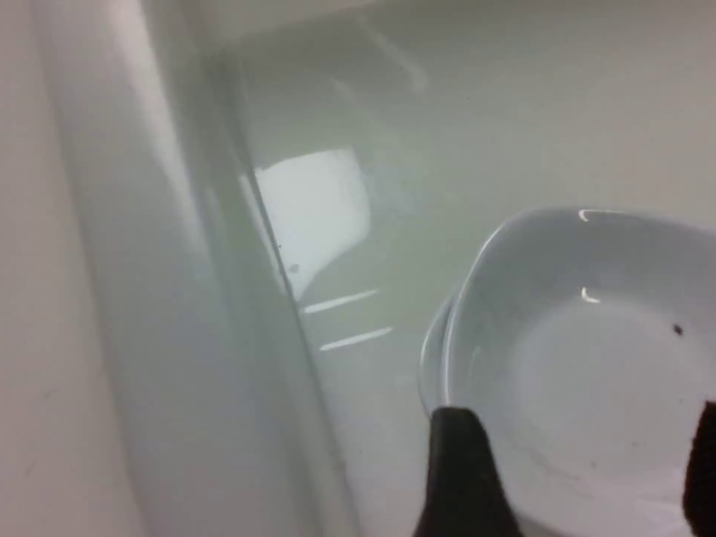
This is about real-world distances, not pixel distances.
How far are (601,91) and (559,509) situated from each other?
0.670ft

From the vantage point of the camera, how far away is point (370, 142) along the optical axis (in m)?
0.332

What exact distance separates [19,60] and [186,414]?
22.2 centimetres

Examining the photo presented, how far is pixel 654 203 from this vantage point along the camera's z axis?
1.037ft

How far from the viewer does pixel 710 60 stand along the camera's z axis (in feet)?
1.156

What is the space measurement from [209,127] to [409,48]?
4.40 inches

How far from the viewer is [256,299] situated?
0.298m

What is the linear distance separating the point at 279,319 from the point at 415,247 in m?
0.070

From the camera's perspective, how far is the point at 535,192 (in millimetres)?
320

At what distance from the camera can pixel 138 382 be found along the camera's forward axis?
0.281 metres

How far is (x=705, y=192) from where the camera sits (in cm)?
31.8

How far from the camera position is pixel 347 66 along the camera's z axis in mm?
352

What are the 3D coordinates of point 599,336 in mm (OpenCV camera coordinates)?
(102, 29, 290)

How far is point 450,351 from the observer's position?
288 millimetres

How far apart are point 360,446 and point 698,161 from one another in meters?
0.208

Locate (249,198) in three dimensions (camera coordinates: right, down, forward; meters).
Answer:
(-0.051, -0.033, 0.319)

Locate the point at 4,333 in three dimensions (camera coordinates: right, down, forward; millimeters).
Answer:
(-155, 28, 294)

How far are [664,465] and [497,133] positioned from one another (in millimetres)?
166
